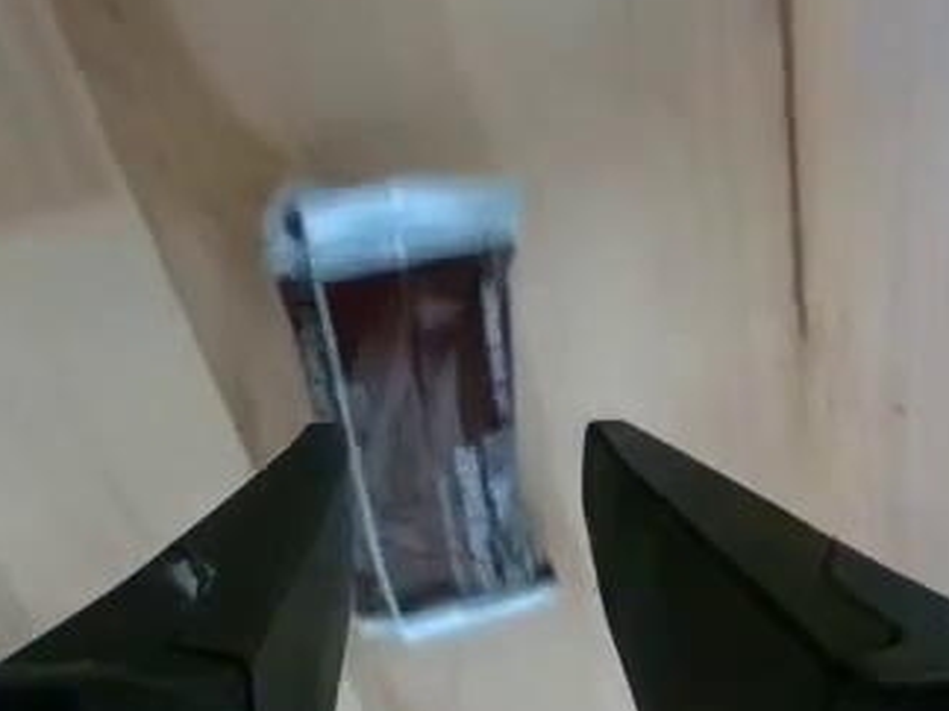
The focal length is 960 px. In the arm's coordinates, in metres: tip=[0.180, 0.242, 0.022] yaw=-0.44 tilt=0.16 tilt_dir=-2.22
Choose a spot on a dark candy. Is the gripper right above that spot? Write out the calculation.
Dark candy: pixel (445, 559)
Going straight down, the gripper lands at: (492, 387)
Offset right in the image ≈ -0.005 m
Offset up in the image ≈ -0.029 m
Image right, in the arm's axes = (cos(yaw), sin(yaw)) = (cos(-0.44), sin(-0.44)) = (0.905, -0.426)
Image up, in the arm's axes = (-sin(yaw), cos(yaw)) = (0.426, 0.905)
Move = offset right * image right + offset up * image up = -0.005 * (0.905, -0.426) + (-0.029) * (0.426, 0.905) = (-0.017, -0.024) m
Goal = tip + move = (0.180, 0.242) + (-0.017, -0.024) = (0.163, 0.218) m
Length of the move = sqrt((-0.017)^2 + (-0.024)^2) = 0.029 m
Lined up (within 0.02 m)? 0.029 >= 0.02, so no
